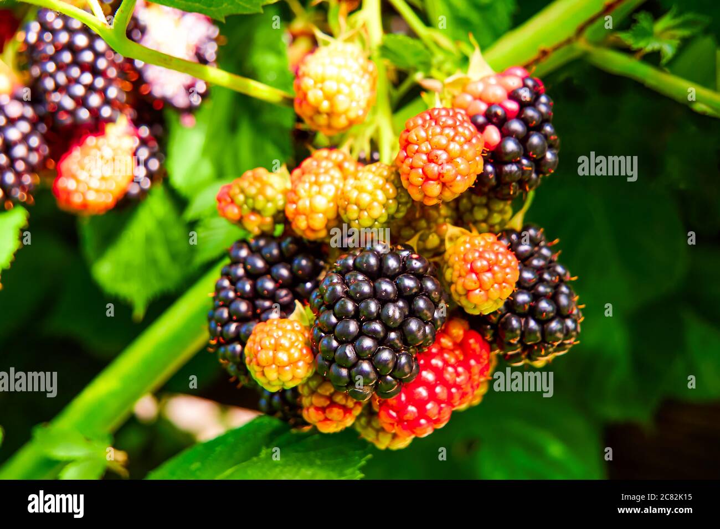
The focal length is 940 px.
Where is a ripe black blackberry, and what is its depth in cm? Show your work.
Location: (375, 320)
Opposite edges: (346, 392), (405, 244)
Apparent size = √((405 - 346)² + (392 - 244)²) = 159 px
True size ≈ 2.2 cm
Depth = focal length × true size / apparent size = 940 × 2.2 / 159 = 13.0 cm
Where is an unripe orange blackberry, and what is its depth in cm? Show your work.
Location: (97, 170)
Opposite edges: (65, 209), (132, 126)
Apparent size = √((132 - 65)² + (209 - 126)²) = 107 px
True size ≈ 1.9 cm
Depth = focal length × true size / apparent size = 940 × 1.9 / 107 = 16.7 cm
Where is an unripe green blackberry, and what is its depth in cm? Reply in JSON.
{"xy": [373, 197], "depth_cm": 13.3}
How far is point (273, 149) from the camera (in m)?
0.175
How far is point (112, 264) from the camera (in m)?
0.185
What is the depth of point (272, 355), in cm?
13.0
